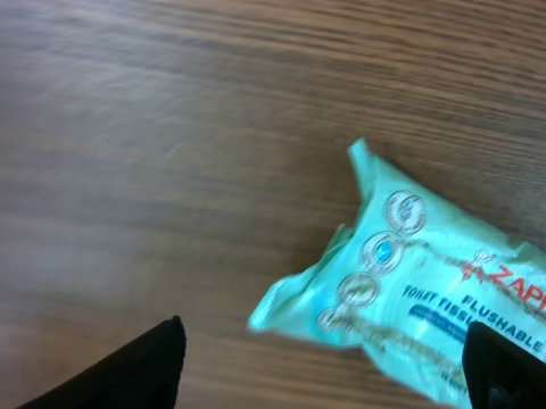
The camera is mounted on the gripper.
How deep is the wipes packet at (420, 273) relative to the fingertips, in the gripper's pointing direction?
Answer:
3.5 centimeters from the fingertips.
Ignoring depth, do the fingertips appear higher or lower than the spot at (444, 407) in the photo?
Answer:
In the photo, the fingertips appear higher than the spot at (444, 407).
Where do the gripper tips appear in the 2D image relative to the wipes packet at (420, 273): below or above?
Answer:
The gripper tips appear below the wipes packet at (420, 273) in the 2D image.
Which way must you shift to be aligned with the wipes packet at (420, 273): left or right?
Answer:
The wipes packet at (420, 273)? right.
